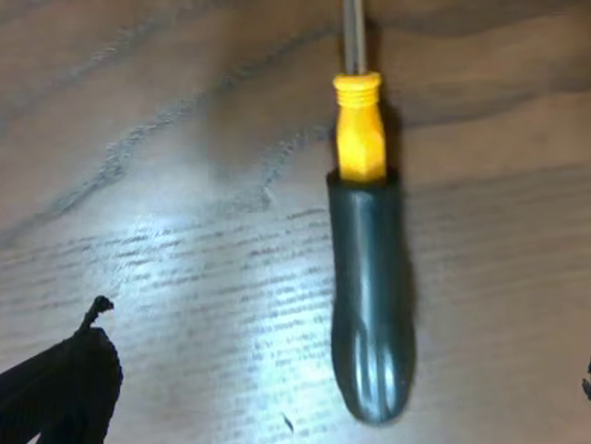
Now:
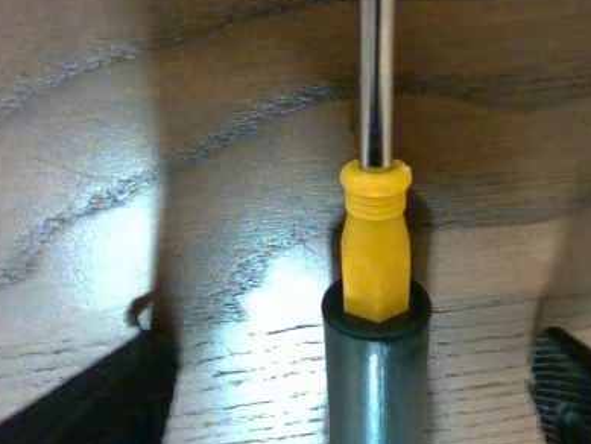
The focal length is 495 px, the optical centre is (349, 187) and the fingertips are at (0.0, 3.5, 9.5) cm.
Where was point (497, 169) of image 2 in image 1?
[442, 81]
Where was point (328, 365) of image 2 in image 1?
[331, 224]
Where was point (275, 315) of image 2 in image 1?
[292, 202]
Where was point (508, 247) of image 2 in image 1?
[456, 140]
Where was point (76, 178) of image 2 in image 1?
[152, 101]
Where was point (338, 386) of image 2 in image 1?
[339, 237]
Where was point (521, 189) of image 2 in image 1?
[461, 95]
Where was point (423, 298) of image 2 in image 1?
[397, 178]
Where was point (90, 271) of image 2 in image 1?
[160, 172]
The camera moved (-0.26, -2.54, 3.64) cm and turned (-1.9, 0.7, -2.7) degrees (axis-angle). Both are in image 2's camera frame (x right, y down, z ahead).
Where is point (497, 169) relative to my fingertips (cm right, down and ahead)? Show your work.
Same point in image 1: (442, 81)
Lens distortion: small
Without the rotation = (442, 81) rotated by (1.9, -0.7, 2.7) degrees = (442, 68)
Parallax in y = 68 - 169 = -101 px
Pixels from centre = 68 - 187 = -119 px
Depth = (focal length * move down - pixels from centre * move ahead) / parallax = (495 * (-2.54) - (-119) * 3.64) / (-101) = (-1257.3 - (-433.16)) / (-101) = -824.14 / (-101) = 8.2 cm
Right of the camera = (x - centre x) * depth / focal length = (497 - 349) * 8.2 / 495 = 2.5 cm
Down from the camera = (y - centre y) * depth / focal length = (169 - 187) * 8.2 / 495 = -0.3 cm
Offset = (right, down, depth) - fingertips = (2.5, -0.3, 8.2) - (0.0, 3.5, 9.5) = (2.5, -3.8, -1.3) cm
Between the fingers? no
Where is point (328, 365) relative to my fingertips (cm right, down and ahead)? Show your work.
Same point in image 1: (331, 224)
Lens distortion: small
Without the rotation = (331, 224) rotated by (1.9, -0.7, 2.7) degrees = (324, 207)
Parallax in y = 207 - 365 = -158 px
Pixels from centre = 207 - 187 = 20 px
Depth = (focal length * move down - pixels from centre * move ahead) / parallax = (495 * (-2.54) - 20 * 3.64) / (-158) = (-1257.3 - 72.8) / (-158) = -1330.1 / (-158) = 8.4 cm
Right of the camera = (x - centre x) * depth / focal length = (328 - 349) * 8.4 / 495 = -0.4 cm
Down from the camera = (y - centre y) * depth / focal length = (365 - 187) * 8.4 / 495 = 3.0 cm
Offset = (right, down, depth) - fingertips = (-0.4, 3.0, 8.4) - (0.0, 3.5, 9.5) = (-0.4, -0.5, -1.1) cm
Between the fingers? yes
